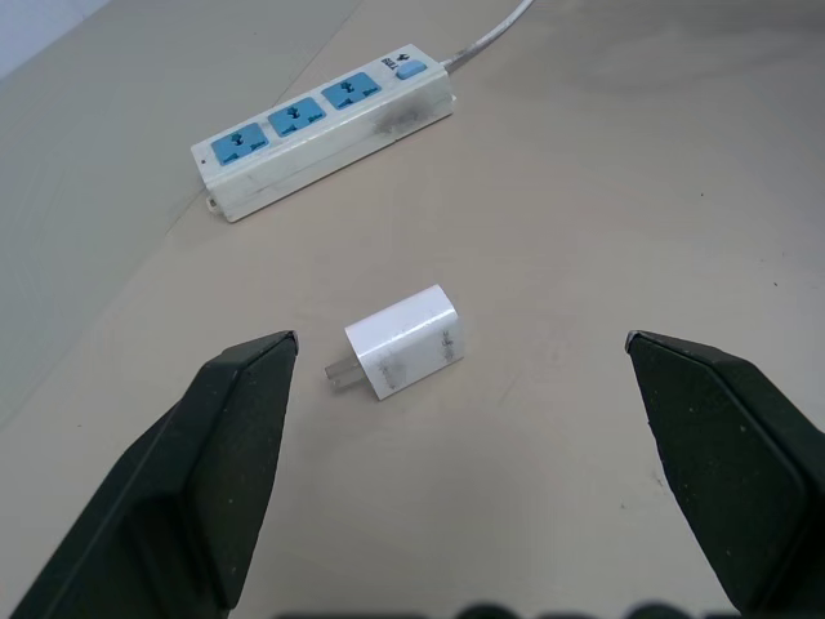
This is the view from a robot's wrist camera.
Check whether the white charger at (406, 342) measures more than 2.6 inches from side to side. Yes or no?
no

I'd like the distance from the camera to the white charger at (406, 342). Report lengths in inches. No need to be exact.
8

